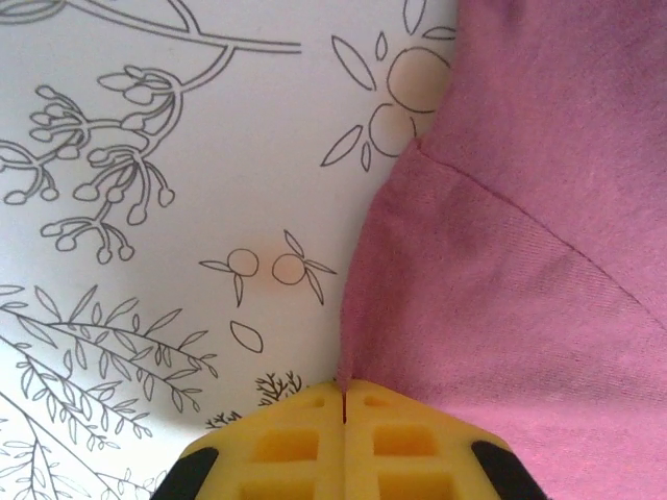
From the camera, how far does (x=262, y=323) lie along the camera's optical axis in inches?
3.34

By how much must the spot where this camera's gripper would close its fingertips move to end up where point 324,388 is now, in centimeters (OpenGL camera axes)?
(-0.4, 0.5, 0.8)

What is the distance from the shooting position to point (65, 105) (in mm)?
68

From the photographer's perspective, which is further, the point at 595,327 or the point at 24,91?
the point at 595,327

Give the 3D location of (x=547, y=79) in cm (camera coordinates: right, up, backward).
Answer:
(3.9, 3.2, -7.5)

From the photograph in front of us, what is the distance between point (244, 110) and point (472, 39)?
1.67 inches

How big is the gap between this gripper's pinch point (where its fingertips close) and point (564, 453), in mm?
64

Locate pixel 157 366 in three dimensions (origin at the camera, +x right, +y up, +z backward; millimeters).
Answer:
(-38, -24, -85)

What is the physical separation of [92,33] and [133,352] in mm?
59

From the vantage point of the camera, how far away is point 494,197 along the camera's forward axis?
80 mm

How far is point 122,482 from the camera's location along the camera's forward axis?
94 millimetres

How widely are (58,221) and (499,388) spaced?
0.099 metres

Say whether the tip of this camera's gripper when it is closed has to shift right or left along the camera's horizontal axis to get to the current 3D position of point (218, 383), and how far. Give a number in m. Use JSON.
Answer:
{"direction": "left", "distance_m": 0.028}

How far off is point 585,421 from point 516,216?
0.197 ft

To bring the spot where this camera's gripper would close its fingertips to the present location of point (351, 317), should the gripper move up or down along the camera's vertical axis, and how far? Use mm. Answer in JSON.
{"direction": "up", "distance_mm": 20}

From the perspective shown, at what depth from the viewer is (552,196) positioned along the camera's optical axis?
0.082m

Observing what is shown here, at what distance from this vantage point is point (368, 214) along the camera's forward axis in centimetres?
8.0

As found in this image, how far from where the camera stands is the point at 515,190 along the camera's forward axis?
8.1 centimetres

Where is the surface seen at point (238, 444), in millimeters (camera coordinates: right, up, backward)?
(-16, -31, -66)

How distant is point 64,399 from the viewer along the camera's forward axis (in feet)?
0.280

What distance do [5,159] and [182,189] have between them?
3.0cm

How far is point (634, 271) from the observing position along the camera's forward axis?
0.090 m

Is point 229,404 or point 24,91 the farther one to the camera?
point 229,404

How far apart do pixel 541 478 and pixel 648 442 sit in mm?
30

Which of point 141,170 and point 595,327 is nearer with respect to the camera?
point 141,170
